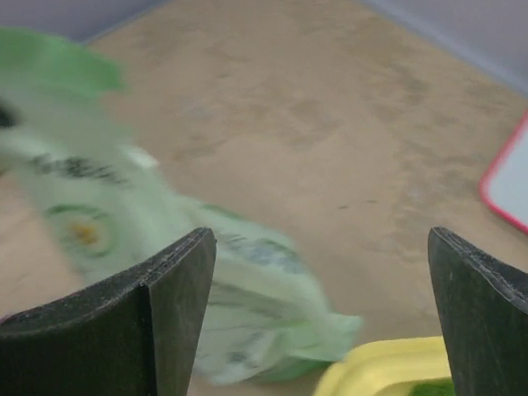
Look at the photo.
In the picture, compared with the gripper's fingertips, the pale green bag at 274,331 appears lower.
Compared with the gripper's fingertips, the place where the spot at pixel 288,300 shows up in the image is lower.
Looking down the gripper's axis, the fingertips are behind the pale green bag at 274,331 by 32 mm.
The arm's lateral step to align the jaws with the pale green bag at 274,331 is 34 mm to the left.
